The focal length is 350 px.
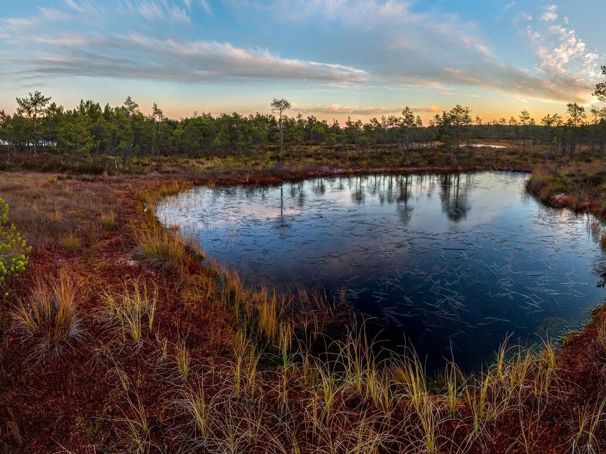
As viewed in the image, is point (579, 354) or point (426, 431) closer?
point (426, 431)

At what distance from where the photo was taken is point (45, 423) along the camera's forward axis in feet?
14.5

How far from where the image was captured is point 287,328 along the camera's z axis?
7003 mm

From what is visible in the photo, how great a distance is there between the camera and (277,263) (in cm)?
1184

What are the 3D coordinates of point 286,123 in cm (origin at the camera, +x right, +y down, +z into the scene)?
(-332, -2316, 7845)

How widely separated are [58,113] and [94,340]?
83.1 m

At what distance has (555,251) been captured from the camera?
11.7m

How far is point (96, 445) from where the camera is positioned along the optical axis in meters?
4.06

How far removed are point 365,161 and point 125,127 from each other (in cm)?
3829

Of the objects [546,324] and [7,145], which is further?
[7,145]

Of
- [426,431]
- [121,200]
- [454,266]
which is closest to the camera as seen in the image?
[426,431]

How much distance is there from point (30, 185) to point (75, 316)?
764 inches

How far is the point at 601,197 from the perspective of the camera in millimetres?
18308

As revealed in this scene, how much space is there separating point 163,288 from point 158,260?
1.91m

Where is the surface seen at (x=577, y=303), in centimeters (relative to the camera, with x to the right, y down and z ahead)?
(683, 190, 798)

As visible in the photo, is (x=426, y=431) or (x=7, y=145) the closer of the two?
(x=426, y=431)

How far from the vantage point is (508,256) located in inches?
451

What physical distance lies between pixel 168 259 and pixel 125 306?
3.50m

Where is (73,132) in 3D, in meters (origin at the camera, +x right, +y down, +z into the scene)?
(-28.40, -12.08, 47.57)

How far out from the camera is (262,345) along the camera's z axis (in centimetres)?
696

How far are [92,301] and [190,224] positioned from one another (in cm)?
982

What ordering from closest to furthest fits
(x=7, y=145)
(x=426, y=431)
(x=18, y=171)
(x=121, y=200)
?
(x=426, y=431) < (x=121, y=200) < (x=18, y=171) < (x=7, y=145)

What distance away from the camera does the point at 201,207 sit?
2127 cm
